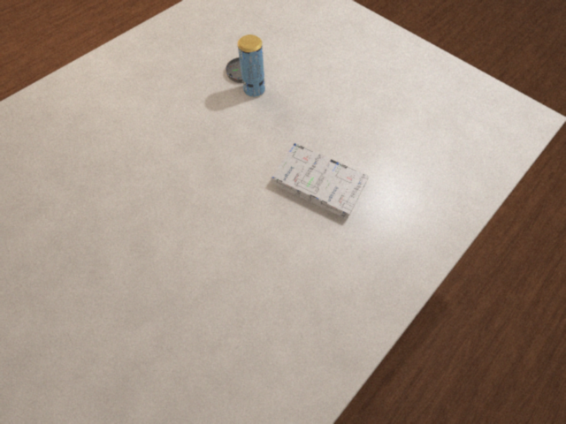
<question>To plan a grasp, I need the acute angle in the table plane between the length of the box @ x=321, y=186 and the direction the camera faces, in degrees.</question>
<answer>61</answer>
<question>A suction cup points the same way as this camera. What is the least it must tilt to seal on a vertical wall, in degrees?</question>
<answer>64</answer>
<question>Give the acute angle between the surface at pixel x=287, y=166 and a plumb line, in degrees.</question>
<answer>90</answer>
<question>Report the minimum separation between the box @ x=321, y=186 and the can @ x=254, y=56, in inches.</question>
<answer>7.0</answer>
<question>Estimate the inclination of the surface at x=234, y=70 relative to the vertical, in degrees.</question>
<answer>89</answer>
